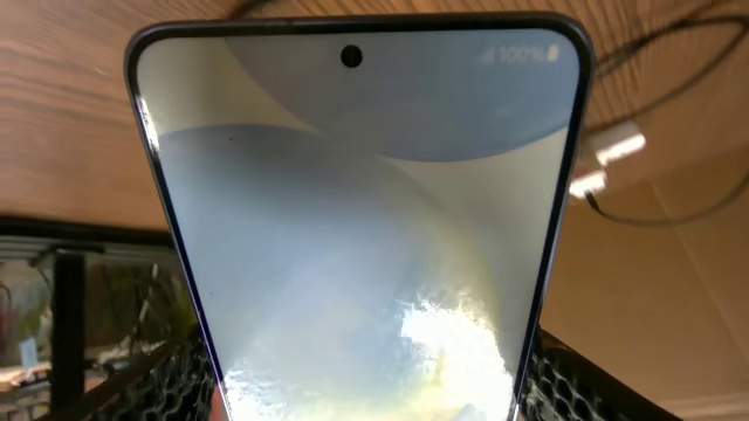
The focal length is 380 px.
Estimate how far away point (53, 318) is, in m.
0.348
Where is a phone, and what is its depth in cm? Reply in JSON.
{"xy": [359, 138], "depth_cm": 6.5}
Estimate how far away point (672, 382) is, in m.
0.719
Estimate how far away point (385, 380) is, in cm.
9.1
